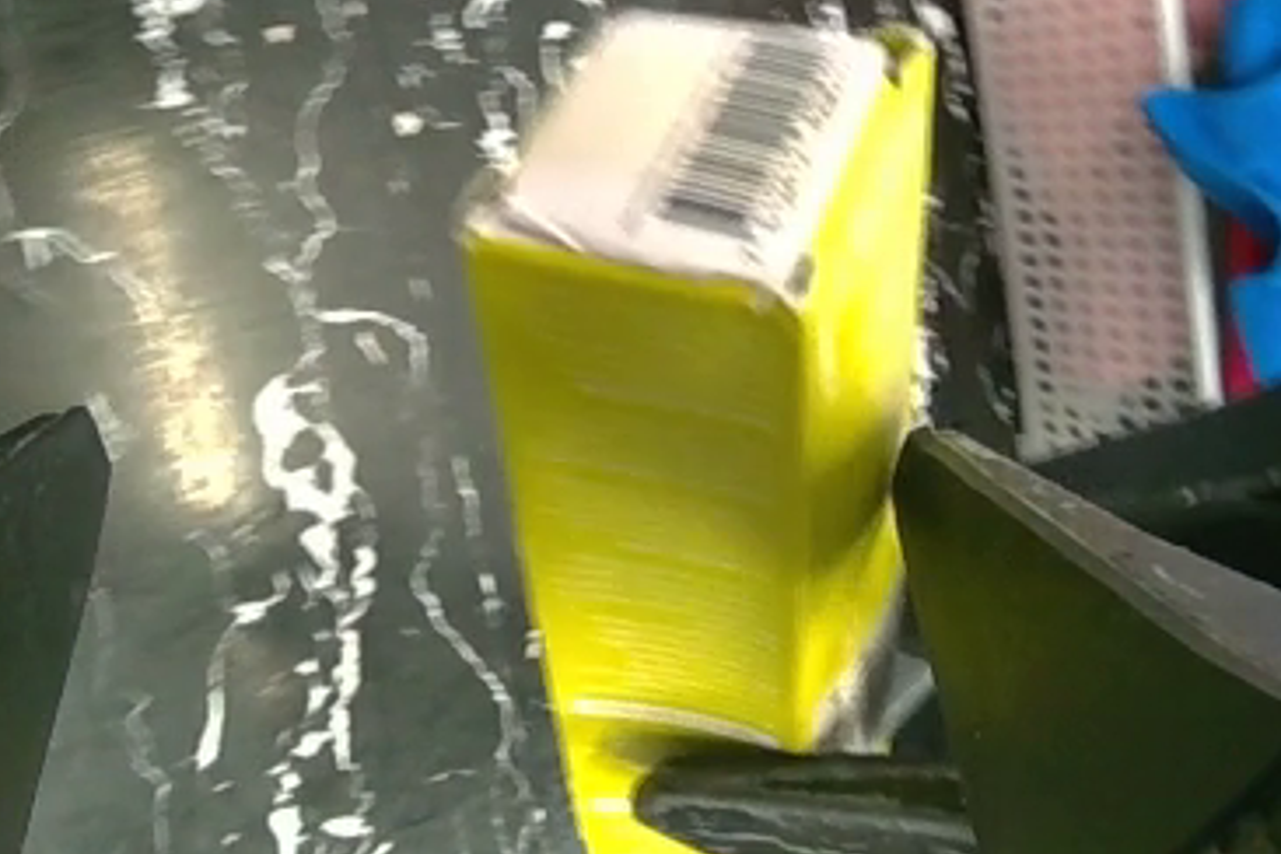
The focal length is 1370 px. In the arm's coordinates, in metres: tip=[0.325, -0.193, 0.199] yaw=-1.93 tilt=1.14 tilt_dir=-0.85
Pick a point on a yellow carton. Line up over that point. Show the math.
Yellow carton: at (694, 257)
Going straight down, the gripper lands at: (505, 455)
Gap right in the picture ≈ -0.014 m, ignoring height (the point only appears right of the landing spot because of the viewpoint)
Gap up in the picture ≈ 0.019 m
Picture right, in the arm's axes = (cos(yaw), sin(yaw)) = (cos(-1.93), sin(-1.93)) = (-0.352, -0.936)
Picture up, in the arm's axes = (-sin(yaw), cos(yaw)) = (0.936, -0.352)
Move = gap right * picture right + gap up * picture up = -0.014 * (-0.352, -0.936) + 0.019 * (0.936, -0.352) = (0.023, 0.006) m
New position = tip + move = (0.325, -0.193) + (0.023, 0.006) = (0.348, -0.187) m
Length of the move = sqrt(0.023^2 + 0.006^2) = 0.024 m
Lined up before moving (within 0.02 m)? 0.024 >= 0.02, so no
